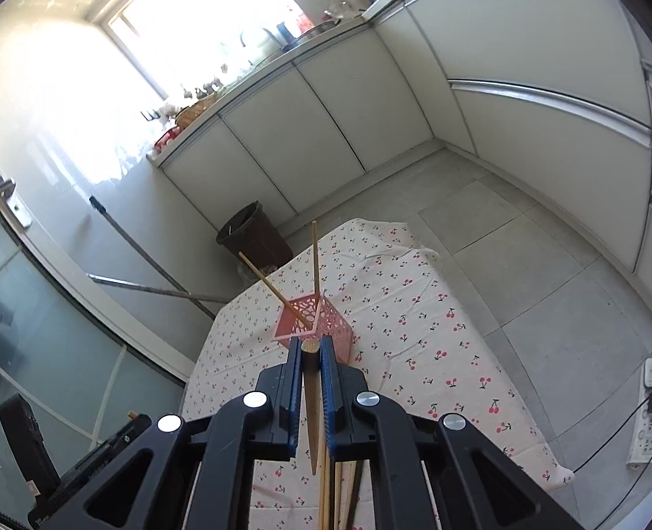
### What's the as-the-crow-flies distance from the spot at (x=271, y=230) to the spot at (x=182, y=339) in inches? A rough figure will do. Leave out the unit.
24

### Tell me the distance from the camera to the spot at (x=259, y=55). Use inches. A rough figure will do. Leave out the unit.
48

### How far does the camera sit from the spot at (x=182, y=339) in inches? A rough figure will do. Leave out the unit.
32

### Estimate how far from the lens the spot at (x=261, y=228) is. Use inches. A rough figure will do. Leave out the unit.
45

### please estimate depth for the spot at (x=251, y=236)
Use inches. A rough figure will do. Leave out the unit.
44

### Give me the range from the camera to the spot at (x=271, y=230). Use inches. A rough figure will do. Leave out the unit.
47

